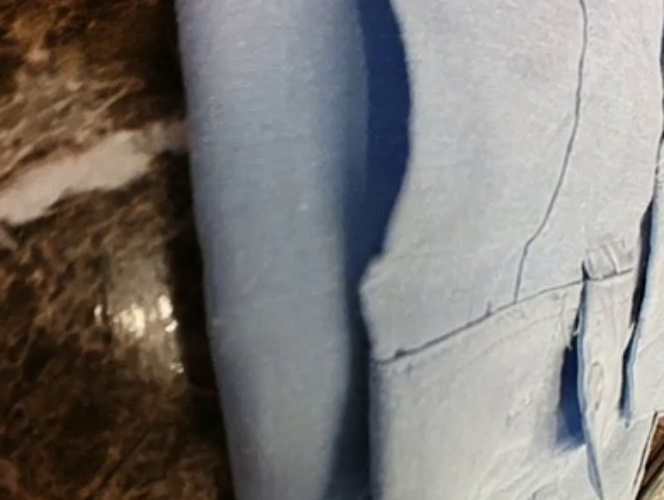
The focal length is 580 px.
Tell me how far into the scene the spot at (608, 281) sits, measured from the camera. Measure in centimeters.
12.8 cm
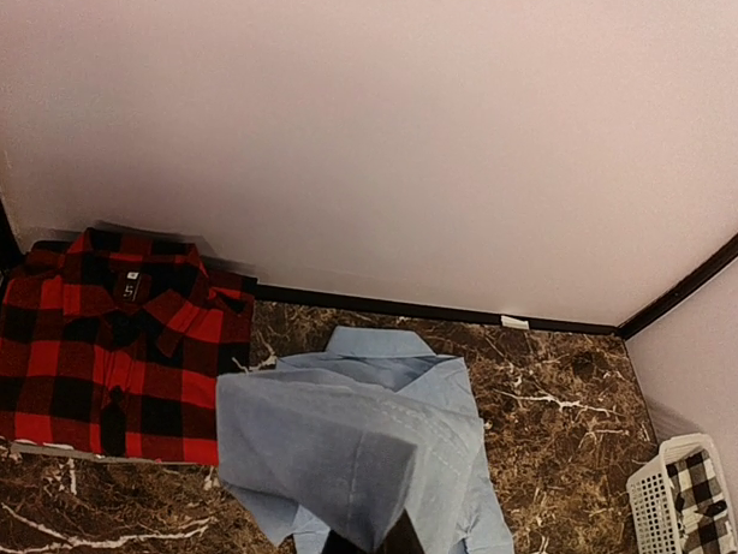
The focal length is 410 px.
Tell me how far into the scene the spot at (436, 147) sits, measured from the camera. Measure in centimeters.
40.2 cm
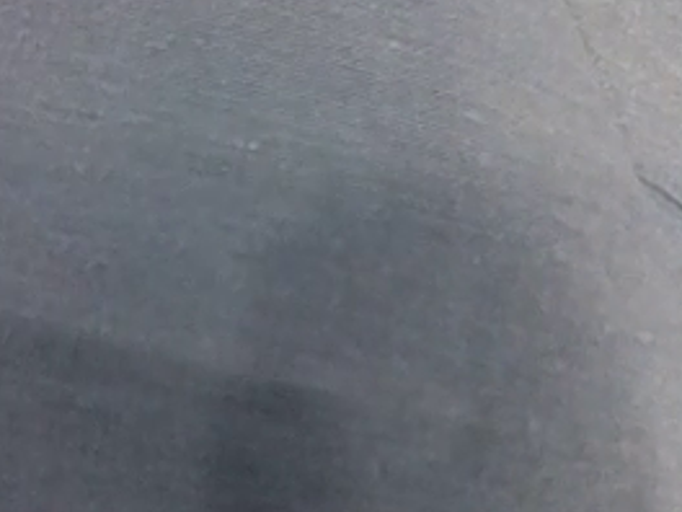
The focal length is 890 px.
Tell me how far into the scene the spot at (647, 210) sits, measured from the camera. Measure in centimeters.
10.9 cm
